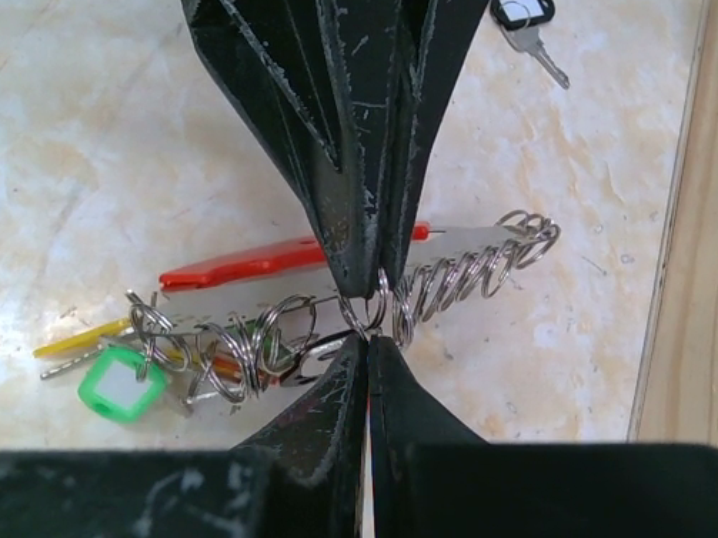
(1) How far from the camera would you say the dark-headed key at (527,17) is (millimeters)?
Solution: 307 mm.
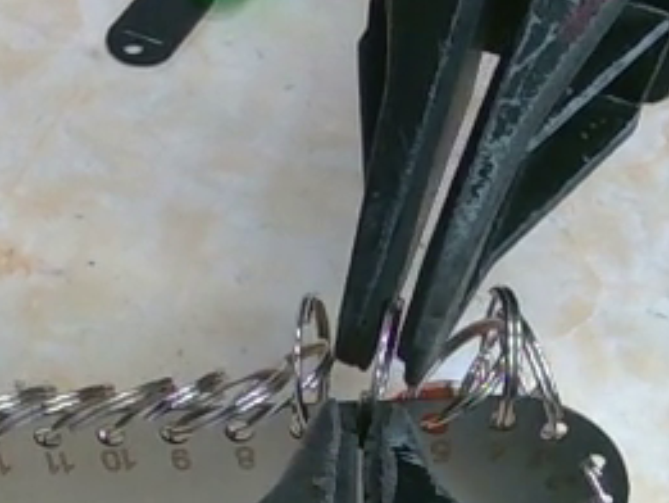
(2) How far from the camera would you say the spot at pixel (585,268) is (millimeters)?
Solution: 291 mm.
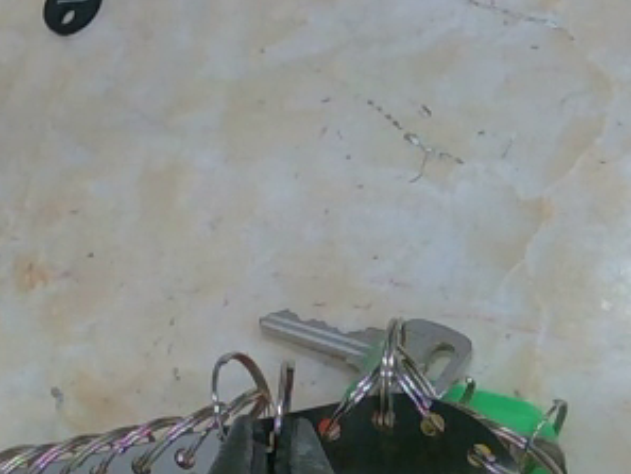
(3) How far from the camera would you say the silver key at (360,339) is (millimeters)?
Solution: 196 mm.
